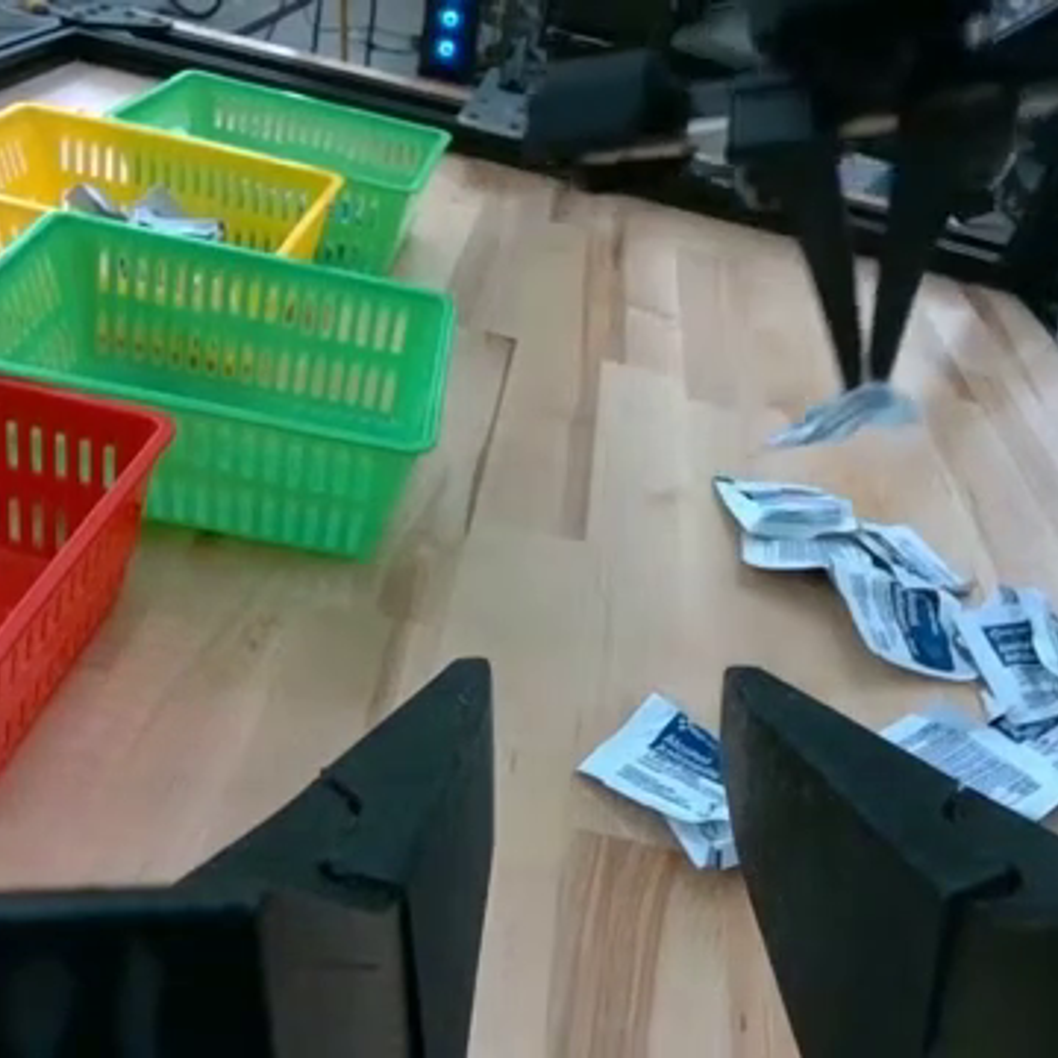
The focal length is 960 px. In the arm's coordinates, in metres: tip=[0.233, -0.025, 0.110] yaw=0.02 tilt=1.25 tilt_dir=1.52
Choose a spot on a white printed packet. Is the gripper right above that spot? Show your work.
White printed packet: at (965, 747)
Spot straight below the gripper: below the image
Gap right in the image ≈ 0.158 m
Gap up in the image ≈ 0.122 m
Image right, in the arm's axes = (cos(yaw), sin(yaw)) = (cos(0.02), sin(0.02)) = (1.000, 0.020)
Image up, in the arm's axes = (-sin(yaw), cos(yaw)) = (-0.020, 1.000)
Move = gap right * image right + gap up * image up = 0.158 * (1.000, 0.020) + 0.122 * (-0.020, 1.000) = (0.156, 0.125) m
Target = tip + move = (0.233, -0.025) + (0.156, 0.125) = (0.389, 0.100) m
Length of the move = sqrt(0.156^2 + 0.125^2) = 0.200 m
Lined up (within 0.02 m)? 0.200 >= 0.02, so no
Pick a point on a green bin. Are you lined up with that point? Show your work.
Green bin: at (283, 351)
Spot straight below the gripper: below the image
Gap right in the image ≈ -0.089 m
Gap up in the image ≈ 0.275 m
Image right, in the arm's axes = (cos(yaw), sin(yaw)) = (cos(0.02), sin(0.02)) = (1.000, 0.020)
Image up, in the arm's axes = (-sin(yaw), cos(yaw)) = (-0.020, 1.000)
Move = gap right * image right + gap up * image up = -0.089 * (1.000, 0.020) + 0.275 * (-0.020, 1.000) = (-0.095, 0.273) m
Target = tip + move = (0.233, -0.025) + (-0.095, 0.273) = (0.138, 0.248) m
Length of the move = sqrt((-0.095)^2 + 0.273^2) = 0.289 m
Lined up (within 0.02 m)? 0.289 >= 0.02, so no
